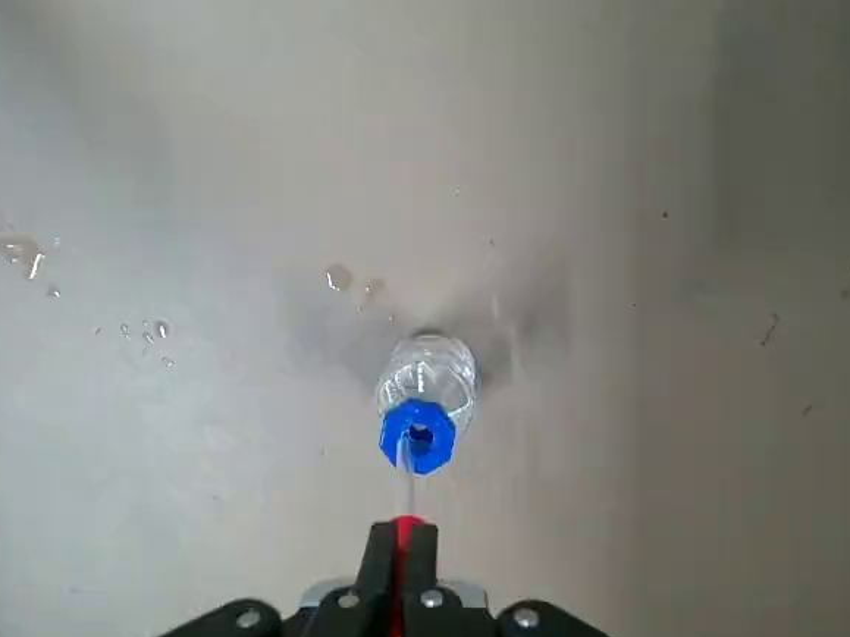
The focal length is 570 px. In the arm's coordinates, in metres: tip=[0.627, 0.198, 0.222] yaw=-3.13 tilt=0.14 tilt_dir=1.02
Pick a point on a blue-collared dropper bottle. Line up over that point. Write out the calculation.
Blue-collared dropper bottle: at (429, 391)
Where the gripper would land: (438, 413)
Offset right in the image ≈ -0.006 m
Offset up in the image ≈ 0.005 m
Image right, in the arm's axes = (cos(yaw), sin(yaw)) = (cos(-3.13), sin(-3.13)) = (-1.000, -0.012)
Image up, in the arm's axes = (-sin(yaw), cos(yaw)) = (0.012, -1.000)
Move = offset right × image right + offset up × image up = -0.006 × (-1.000, -0.012) + 0.005 × (0.012, -1.000) = (0.006, -0.005) m
New position = tip + move = (0.627, 0.198) + (0.006, -0.005) = (0.633, 0.193) m
Distance to move = √(0.006² + (-0.005)²) = 0.008 m
Already lined up (within 0.02 m)? 0.008 < 0.02, so yes
